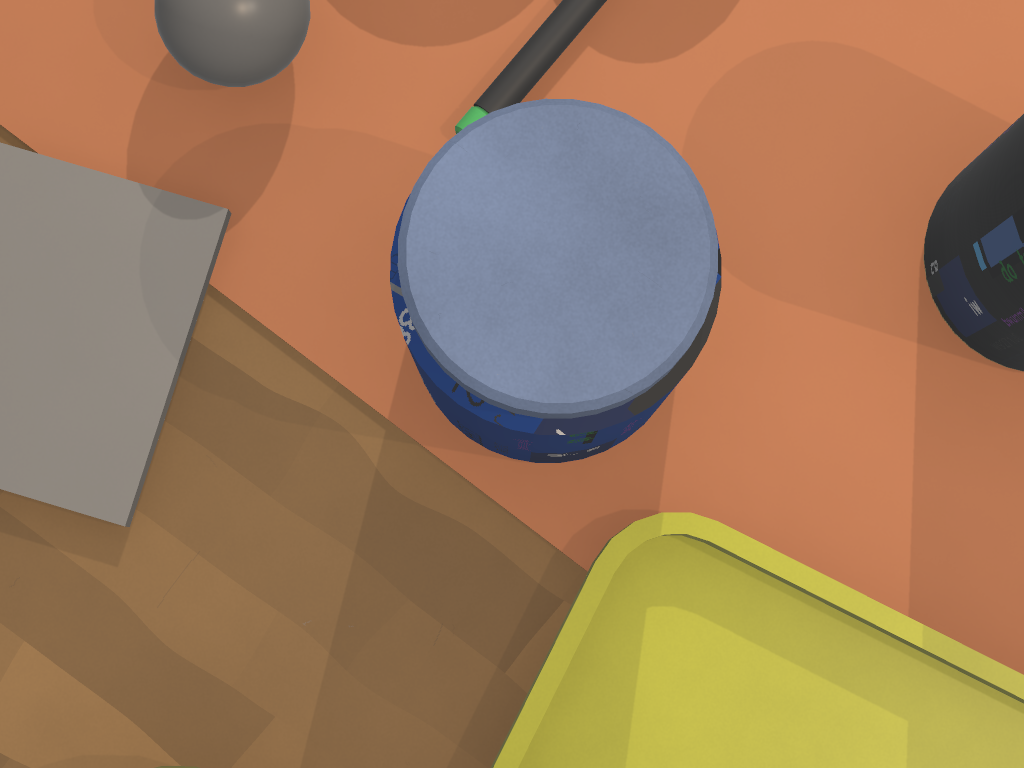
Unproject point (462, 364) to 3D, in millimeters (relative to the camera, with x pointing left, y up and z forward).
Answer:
(11, 4, 347)

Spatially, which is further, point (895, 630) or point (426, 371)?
point (895, 630)

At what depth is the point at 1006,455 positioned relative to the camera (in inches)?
17.89

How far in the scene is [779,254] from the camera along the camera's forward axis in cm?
46.2

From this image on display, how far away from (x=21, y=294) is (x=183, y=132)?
0.214 ft

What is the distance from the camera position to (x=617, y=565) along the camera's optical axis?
435 millimetres

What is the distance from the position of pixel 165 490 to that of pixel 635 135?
0.598 feet

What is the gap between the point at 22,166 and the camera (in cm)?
45.9

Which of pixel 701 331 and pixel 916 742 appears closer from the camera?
pixel 701 331

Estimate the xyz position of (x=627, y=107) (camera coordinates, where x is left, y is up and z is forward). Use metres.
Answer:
(-0.033, 0.080, 0.467)

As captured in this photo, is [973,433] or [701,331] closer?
[701,331]

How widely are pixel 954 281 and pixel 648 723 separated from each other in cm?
14.6

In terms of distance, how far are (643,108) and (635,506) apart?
0.115 metres

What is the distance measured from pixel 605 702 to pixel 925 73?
0.203m

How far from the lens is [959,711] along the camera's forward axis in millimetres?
443

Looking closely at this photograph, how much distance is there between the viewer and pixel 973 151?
1.527 feet

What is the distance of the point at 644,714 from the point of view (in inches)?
17.43

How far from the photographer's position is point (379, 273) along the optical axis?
46.1 centimetres

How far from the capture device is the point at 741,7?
471 mm

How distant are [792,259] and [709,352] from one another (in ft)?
0.119

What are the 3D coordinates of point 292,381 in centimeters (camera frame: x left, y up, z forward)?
(6.3, 0.1, 45.9)
